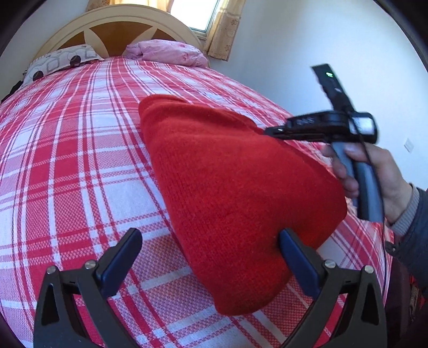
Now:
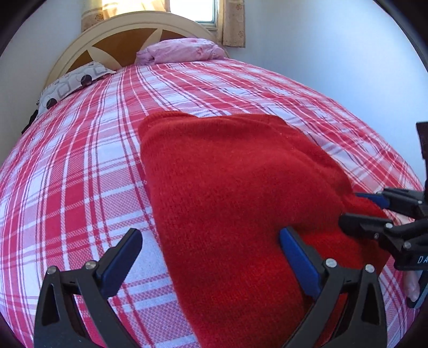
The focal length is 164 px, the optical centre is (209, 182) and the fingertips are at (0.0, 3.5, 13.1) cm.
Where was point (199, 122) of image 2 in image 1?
[194, 107]
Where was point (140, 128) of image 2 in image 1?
[140, 104]
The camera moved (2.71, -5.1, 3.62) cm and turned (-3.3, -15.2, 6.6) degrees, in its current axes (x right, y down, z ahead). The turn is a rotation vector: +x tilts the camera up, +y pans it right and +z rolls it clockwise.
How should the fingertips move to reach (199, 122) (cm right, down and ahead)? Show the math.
Match in image 1: (194, 107)
Lens distortion: too large to triangulate
Depth: about 16.3 cm
Right of the camera: about -1.0 cm
Down from the camera: about -6.3 cm
From the fingertips = (right, down, depth) - fingertips = (-1.0, -6.3, 16.3) - (0.0, 3.5, 13.1) = (-1.0, -9.8, 3.2) cm
If I closed now, would that point be between the fingertips? no
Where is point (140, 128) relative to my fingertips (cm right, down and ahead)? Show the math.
Match in image 1: (140, 104)
Lens distortion: too large to triangulate
Depth: about 18.6 cm
Right of the camera: about -8.7 cm
Down from the camera: about -6.9 cm
From the fingertips = (right, down, depth) - fingertips = (-8.7, -6.9, 18.6) - (0.0, 3.5, 13.1) = (-8.7, -10.4, 5.5) cm
If I closed now, would that point be between the fingertips? no
